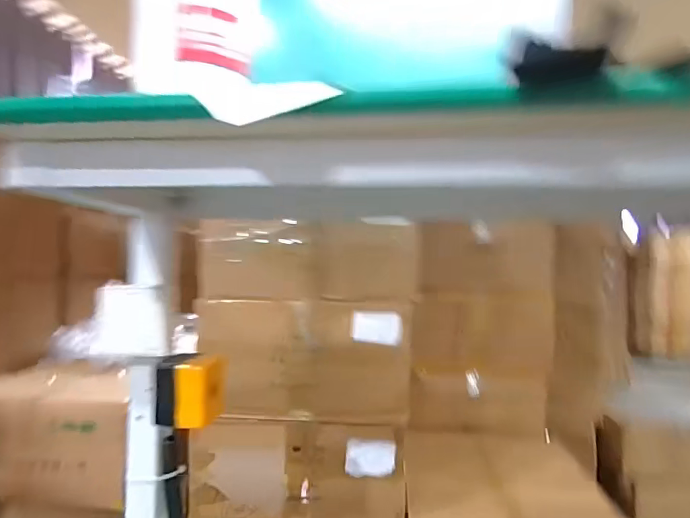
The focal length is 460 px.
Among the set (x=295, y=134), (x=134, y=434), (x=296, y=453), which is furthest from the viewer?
(x=296, y=453)

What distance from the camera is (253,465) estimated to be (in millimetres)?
1108

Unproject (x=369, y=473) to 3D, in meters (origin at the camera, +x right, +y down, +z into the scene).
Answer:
(0.057, 0.500, 1.080)

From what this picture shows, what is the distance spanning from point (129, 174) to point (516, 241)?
1396 mm

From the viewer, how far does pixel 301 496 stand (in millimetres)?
1096

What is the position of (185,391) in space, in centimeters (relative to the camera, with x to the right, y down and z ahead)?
(-19.2, 15.9, 55.7)

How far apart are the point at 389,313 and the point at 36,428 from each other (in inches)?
36.63

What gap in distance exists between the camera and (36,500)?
3.698ft

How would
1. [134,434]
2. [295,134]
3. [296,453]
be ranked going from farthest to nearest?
[296,453] > [295,134] > [134,434]

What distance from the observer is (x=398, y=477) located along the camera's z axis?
3.575 feet

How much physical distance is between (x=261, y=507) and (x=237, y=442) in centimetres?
16.5

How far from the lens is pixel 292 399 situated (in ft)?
3.570

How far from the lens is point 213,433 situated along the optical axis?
111.3cm

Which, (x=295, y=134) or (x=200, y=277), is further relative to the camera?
(x=200, y=277)

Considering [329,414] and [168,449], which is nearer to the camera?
[168,449]

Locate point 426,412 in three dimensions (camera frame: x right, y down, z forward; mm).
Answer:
(283, 537, 1619)

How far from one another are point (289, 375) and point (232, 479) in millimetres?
296

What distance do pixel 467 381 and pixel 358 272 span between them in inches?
30.98

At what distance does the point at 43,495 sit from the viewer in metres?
1.125

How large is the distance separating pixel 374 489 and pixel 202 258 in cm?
68.1

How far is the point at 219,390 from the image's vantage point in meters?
0.594

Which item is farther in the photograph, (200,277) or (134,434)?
(200,277)

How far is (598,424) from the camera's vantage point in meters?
2.143
